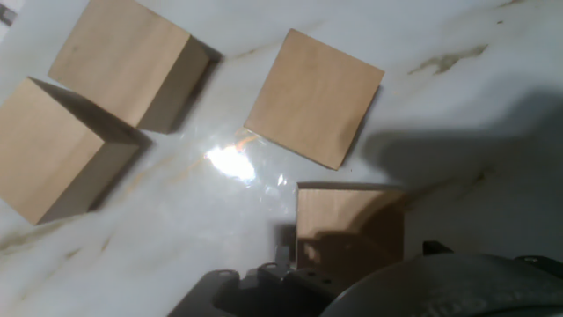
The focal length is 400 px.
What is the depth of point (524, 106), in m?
0.27
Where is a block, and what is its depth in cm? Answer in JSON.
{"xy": [315, 97], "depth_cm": 21.8}
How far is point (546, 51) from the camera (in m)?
0.27
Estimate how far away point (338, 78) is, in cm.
21.8
